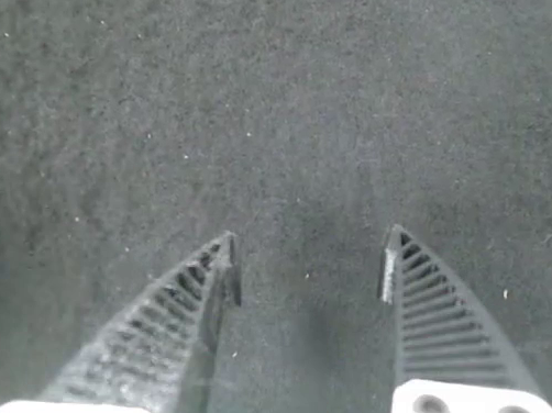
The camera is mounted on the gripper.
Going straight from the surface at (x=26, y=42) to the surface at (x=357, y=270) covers 13.2 centimeters.
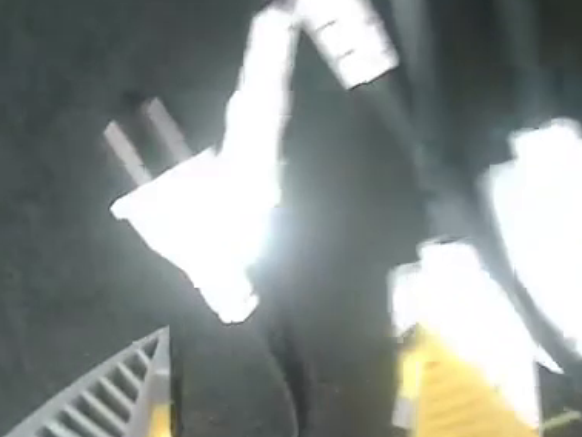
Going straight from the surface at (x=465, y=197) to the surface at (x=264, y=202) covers 4.8 centimeters.
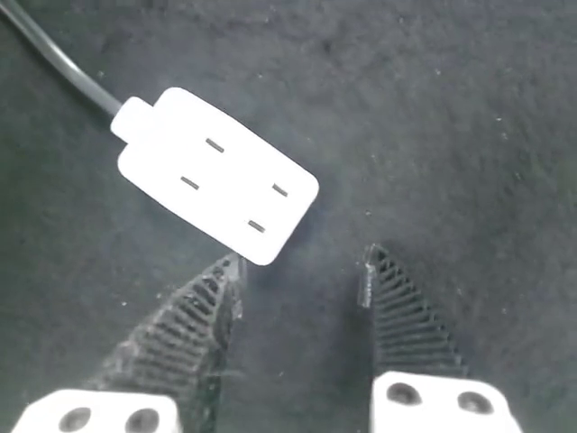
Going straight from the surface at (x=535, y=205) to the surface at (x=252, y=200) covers 10.4 centimeters.
